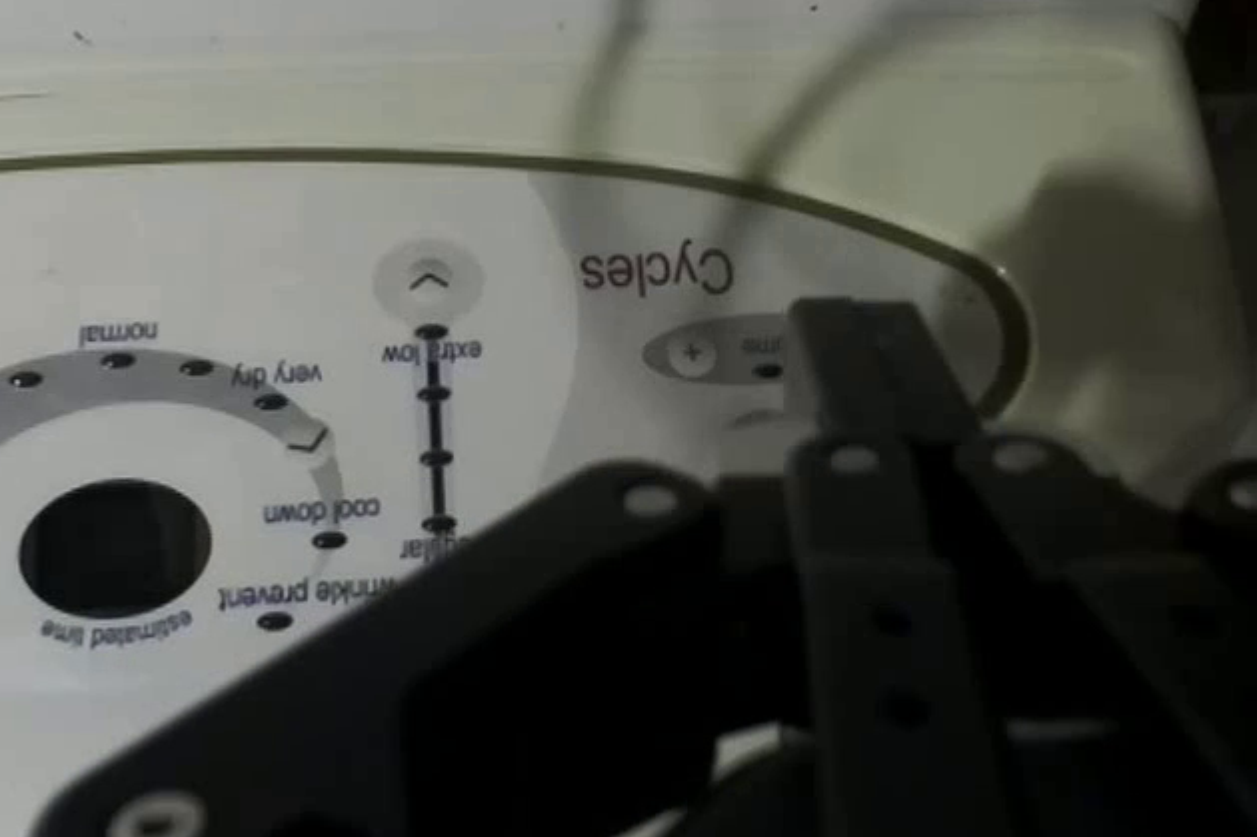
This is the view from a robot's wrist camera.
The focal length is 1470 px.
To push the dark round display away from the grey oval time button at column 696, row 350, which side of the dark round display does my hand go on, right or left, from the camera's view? right
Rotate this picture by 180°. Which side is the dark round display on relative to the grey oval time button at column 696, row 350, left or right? right
